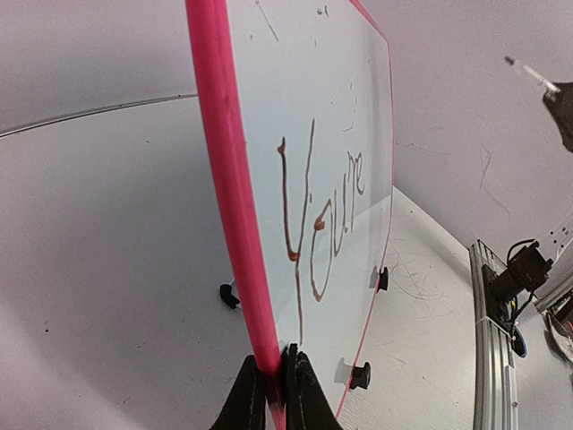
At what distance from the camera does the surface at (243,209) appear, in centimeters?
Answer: 6.1 cm
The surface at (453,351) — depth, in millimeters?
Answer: 368 mm
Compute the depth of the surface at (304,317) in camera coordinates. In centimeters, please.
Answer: 10.6 cm
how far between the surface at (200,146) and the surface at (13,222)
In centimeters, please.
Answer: 29.8 cm
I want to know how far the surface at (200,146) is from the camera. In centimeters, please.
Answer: 46.0 cm
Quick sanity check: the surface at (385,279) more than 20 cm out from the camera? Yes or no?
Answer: yes
